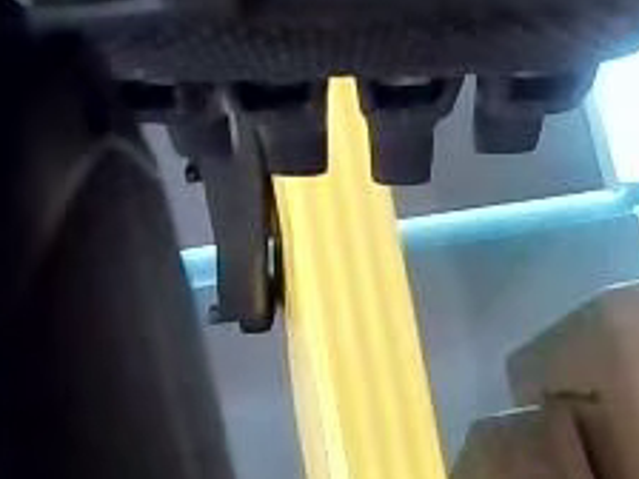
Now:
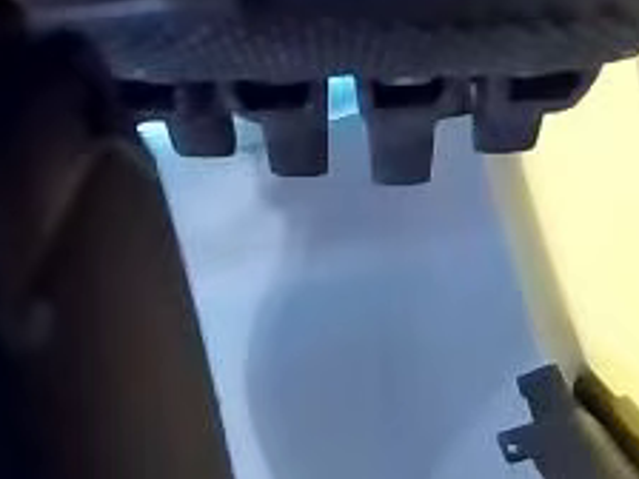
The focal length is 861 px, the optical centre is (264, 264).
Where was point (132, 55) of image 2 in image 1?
on the gripper
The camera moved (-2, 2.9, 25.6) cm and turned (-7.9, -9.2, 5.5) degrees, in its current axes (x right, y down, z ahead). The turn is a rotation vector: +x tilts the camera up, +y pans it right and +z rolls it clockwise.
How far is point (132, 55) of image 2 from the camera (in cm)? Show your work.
Match in image 1: it moves with the camera, so can't triangulate
Estimated depth ≈ 6.5 cm
